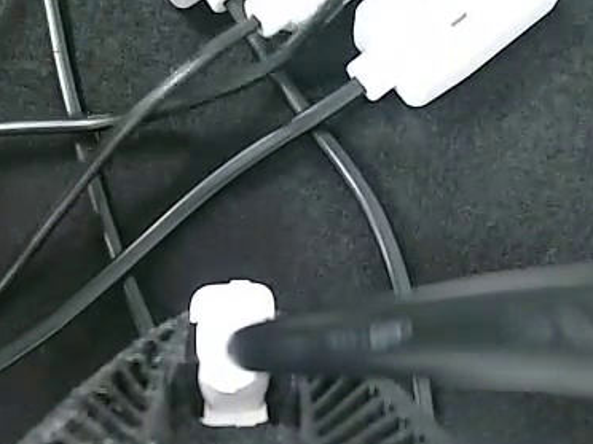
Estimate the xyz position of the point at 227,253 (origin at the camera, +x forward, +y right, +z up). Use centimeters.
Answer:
(18.9, -1.8, -0.8)

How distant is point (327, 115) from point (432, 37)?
32 mm

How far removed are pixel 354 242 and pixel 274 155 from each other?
3.2 cm

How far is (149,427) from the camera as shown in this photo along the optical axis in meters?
0.099

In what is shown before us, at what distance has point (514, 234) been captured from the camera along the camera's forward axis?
0.183 m

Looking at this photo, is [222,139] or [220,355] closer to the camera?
[220,355]

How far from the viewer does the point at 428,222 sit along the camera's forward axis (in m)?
0.186

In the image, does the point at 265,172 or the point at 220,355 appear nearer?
the point at 220,355

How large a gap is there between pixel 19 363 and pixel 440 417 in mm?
110

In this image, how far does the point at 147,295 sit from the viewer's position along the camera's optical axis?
190 millimetres

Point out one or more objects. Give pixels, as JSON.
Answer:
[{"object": "small white two-prong plug", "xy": [228, 349]}]

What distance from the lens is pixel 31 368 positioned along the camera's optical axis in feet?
0.619

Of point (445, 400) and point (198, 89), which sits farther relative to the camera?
point (198, 89)

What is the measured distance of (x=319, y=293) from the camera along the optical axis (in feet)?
0.607

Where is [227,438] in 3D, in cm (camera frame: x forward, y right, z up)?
(18.1, -1.7, -5.5)

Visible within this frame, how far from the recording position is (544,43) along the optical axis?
0.191m

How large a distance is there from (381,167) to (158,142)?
2.39 inches

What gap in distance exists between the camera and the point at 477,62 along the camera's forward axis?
182 millimetres
